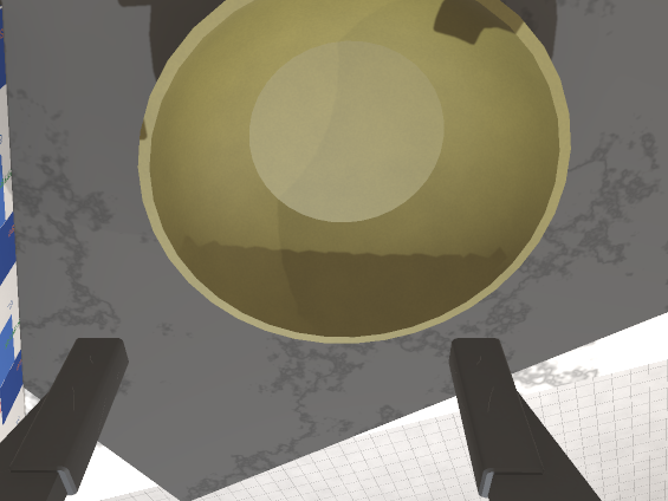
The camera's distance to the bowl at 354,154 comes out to 0.195 m.
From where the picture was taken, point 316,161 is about 0.196 m away.
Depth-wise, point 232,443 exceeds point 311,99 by 0.104 m.
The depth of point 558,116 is 0.156 m.
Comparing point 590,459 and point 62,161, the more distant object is point 590,459.
